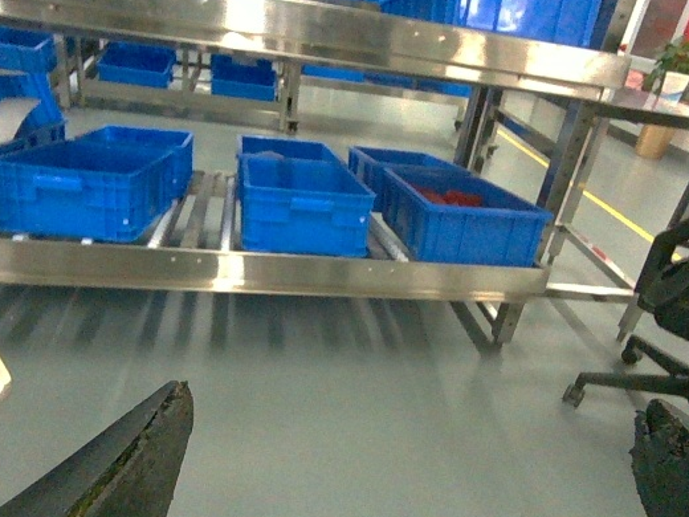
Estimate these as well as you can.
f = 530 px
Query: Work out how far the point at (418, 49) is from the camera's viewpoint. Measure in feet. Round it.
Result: about 4 feet
